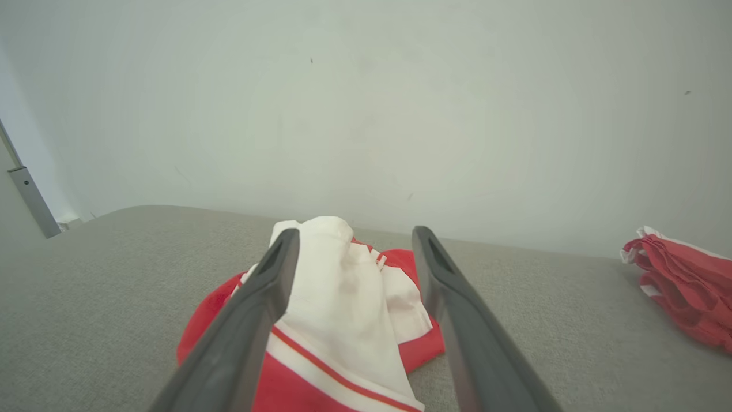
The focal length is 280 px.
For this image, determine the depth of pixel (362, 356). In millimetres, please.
Somewhere near 164 mm.
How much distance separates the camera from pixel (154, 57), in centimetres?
Roughly 60.7 cm from the viewpoint.
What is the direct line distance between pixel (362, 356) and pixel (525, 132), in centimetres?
Looks like 44.4 cm.
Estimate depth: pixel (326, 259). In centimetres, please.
18.2 cm or so.
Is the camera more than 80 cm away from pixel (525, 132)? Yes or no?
No.
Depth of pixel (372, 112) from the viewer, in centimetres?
It's about 51.6 cm away.
